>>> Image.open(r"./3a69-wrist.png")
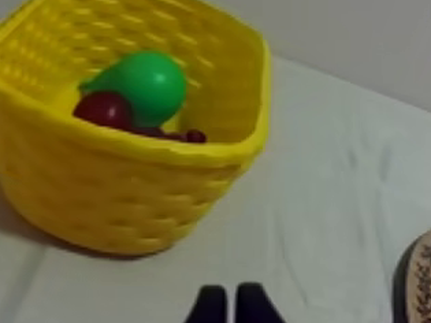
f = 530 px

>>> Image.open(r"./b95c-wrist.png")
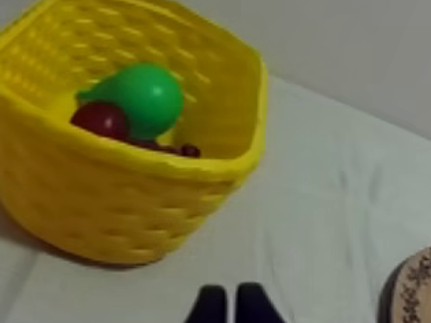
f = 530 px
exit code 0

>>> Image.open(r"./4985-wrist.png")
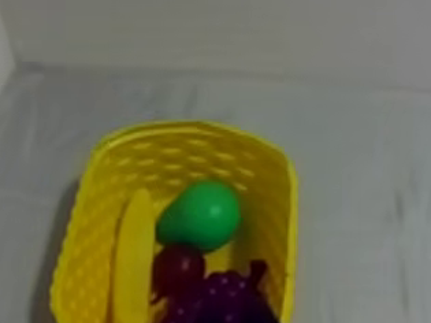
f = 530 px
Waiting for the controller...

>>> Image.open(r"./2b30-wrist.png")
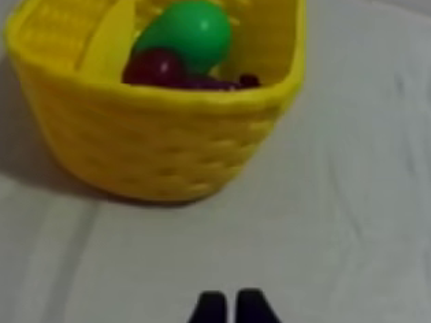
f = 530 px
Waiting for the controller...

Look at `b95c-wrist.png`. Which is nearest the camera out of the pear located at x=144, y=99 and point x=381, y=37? The pear located at x=144, y=99.
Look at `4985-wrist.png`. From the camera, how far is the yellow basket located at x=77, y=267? 43.2 cm.
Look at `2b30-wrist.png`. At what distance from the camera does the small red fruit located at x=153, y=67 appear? Looks like 37.8 cm.
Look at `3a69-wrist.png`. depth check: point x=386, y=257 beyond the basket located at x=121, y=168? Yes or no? Yes
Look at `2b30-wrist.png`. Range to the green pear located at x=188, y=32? I'd say 41.0 cm.
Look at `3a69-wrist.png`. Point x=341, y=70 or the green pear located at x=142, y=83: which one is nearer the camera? The green pear located at x=142, y=83 is nearer the lens.
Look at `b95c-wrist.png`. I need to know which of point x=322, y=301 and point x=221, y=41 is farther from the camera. Point x=221, y=41 is further away.
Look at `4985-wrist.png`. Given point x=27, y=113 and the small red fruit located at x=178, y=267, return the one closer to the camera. The small red fruit located at x=178, y=267, I think.
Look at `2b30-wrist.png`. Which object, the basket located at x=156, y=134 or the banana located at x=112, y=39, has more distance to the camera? That's the banana.
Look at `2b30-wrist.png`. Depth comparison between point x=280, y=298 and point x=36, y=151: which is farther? Point x=36, y=151.
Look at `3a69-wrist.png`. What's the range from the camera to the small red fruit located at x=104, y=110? Around 37.7 cm.
